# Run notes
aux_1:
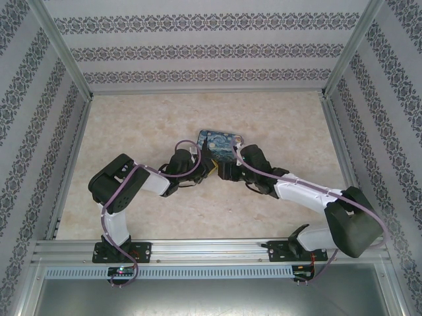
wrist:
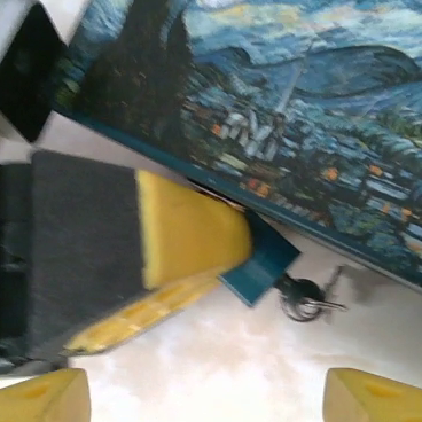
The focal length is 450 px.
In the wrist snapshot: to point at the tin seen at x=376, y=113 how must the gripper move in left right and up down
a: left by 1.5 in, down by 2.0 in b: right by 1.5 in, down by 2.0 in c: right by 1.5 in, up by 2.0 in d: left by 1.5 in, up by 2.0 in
c

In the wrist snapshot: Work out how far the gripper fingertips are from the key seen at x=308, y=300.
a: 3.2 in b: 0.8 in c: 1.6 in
a

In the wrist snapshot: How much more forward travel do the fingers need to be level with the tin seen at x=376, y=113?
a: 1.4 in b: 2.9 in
a

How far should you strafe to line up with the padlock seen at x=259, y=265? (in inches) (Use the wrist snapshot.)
right by 0.7 in

